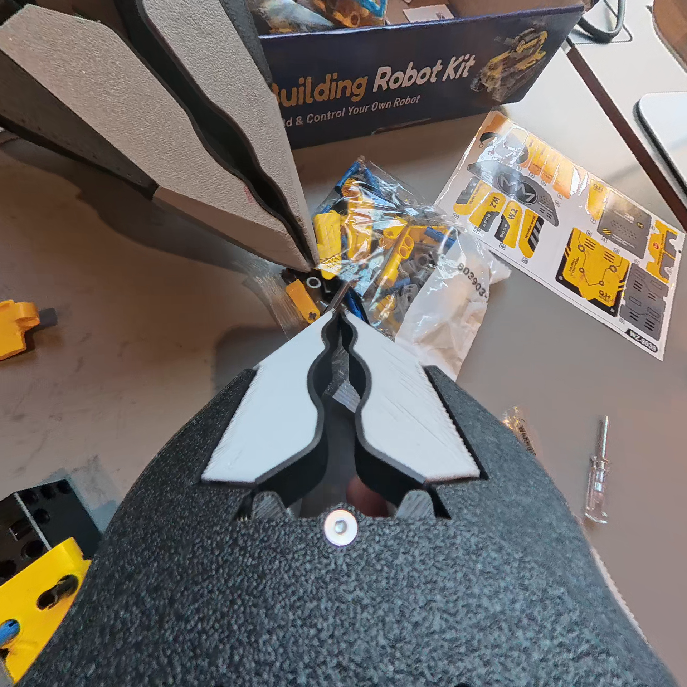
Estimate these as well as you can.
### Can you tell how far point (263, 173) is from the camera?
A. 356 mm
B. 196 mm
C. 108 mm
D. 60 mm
C.

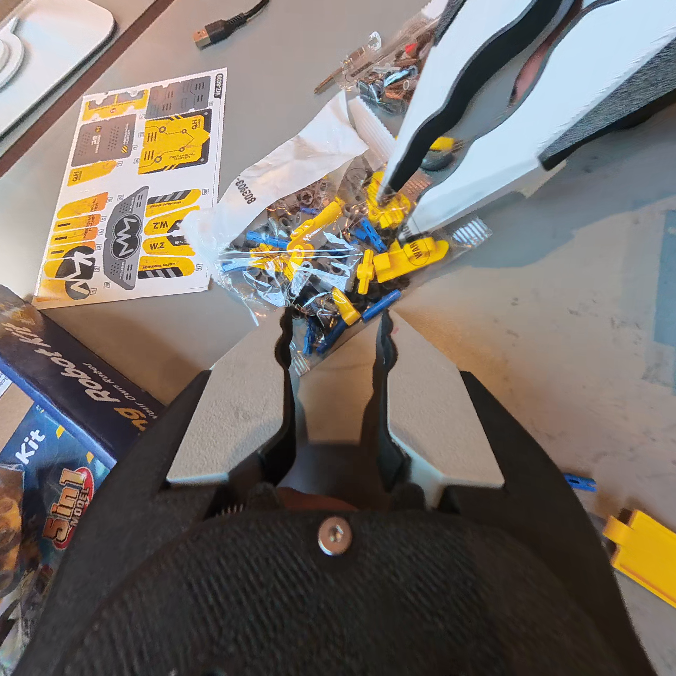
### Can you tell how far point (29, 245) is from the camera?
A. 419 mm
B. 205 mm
B.

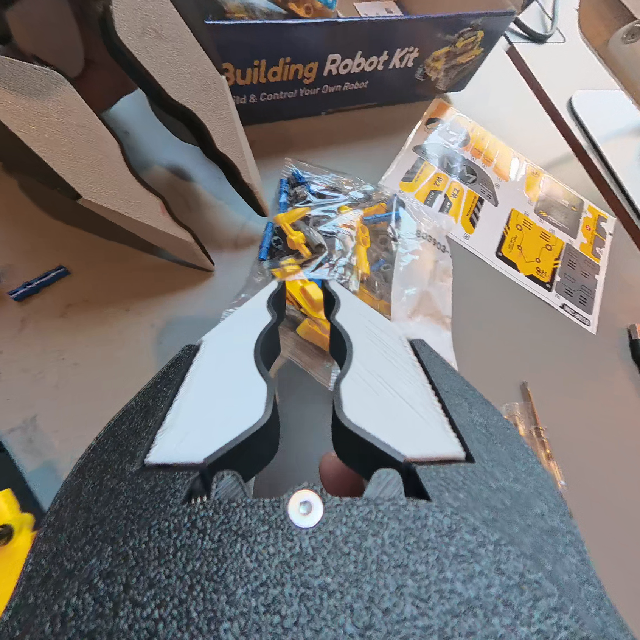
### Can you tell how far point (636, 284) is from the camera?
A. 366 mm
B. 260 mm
B.

